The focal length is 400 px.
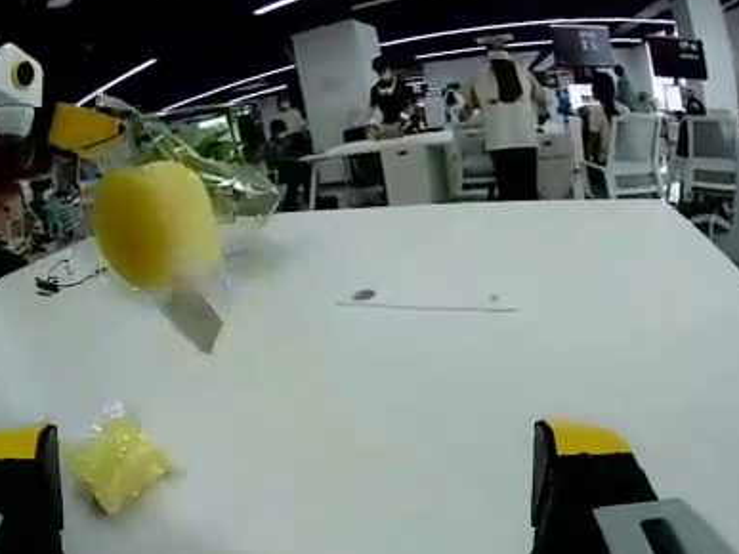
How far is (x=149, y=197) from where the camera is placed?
7.65 inches

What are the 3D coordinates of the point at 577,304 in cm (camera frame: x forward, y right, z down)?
(52.8, 30.4, 4.3)

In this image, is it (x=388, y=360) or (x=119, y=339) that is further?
(x=119, y=339)

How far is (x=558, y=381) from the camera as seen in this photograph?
39.6 cm

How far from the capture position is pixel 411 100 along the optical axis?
427.1cm

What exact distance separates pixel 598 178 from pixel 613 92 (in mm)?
650

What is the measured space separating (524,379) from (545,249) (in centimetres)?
38.9

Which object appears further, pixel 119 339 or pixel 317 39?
pixel 317 39

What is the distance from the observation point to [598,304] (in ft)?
1.684

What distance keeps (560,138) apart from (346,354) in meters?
2.918

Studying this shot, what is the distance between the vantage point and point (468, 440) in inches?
13.69

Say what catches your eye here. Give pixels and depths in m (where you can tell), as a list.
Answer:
- round yellow silicone block [155, 224]: 0.197 m
- smaller yellow block [119, 461]: 0.292 m
- white table [485, 394]: 0.404 m
- green plant [203, 146]

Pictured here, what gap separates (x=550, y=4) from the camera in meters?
4.791

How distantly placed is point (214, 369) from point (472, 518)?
1.262ft

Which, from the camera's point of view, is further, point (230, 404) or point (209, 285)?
point (230, 404)

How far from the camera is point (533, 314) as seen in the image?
531 mm

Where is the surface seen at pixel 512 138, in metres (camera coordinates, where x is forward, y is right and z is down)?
(2.418, 0.968, -0.877)

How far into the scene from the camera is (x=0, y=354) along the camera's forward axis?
57.4cm
